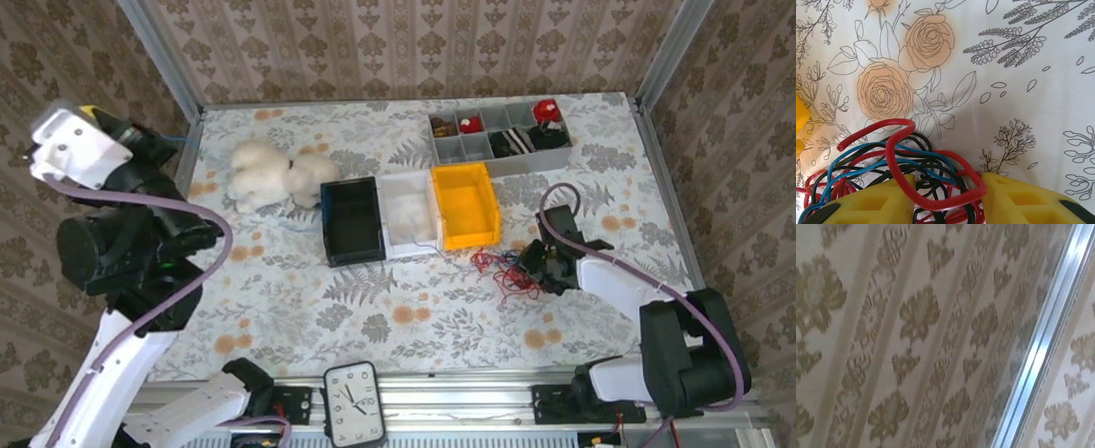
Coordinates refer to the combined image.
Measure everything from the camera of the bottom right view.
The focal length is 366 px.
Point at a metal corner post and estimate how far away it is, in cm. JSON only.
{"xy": [1065, 291], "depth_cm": 63.9}
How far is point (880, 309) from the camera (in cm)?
38.2
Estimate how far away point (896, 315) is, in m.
0.401
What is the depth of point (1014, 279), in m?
0.551
